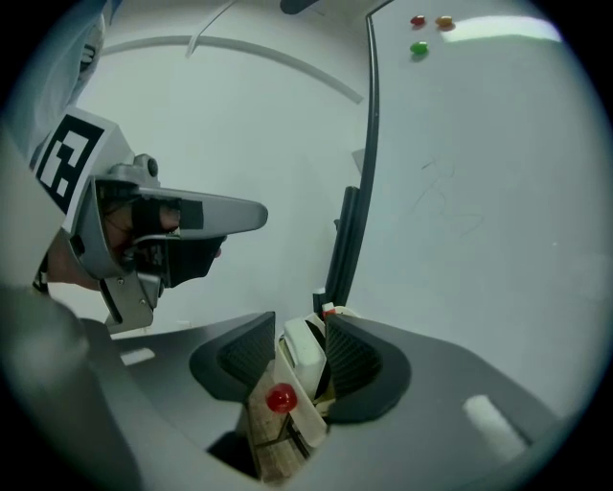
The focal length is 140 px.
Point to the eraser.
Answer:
(305,354)

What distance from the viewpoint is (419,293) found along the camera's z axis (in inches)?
4.45

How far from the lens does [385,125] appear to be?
0.144 metres

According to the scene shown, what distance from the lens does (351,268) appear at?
187 mm

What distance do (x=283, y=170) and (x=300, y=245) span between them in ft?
1.414

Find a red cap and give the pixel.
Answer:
(280, 398)

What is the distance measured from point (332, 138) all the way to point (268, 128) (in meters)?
0.409

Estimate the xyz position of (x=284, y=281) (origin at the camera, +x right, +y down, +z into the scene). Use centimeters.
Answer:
(-12.4, 22.3, 83.4)

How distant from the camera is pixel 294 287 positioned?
0.870 m

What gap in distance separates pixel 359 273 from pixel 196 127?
90.4cm

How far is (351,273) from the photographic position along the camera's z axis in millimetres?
188

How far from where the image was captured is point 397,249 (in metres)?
0.137

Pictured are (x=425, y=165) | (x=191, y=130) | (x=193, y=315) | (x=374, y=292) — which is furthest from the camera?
(x=193, y=315)

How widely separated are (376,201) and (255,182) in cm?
66.4

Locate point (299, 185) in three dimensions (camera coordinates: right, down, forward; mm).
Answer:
(-37, -324, 769)

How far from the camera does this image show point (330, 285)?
7.91 inches

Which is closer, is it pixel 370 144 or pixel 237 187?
pixel 370 144

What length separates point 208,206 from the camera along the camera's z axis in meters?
0.087

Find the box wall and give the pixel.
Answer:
[308, 421]

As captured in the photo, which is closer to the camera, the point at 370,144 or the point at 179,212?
the point at 179,212
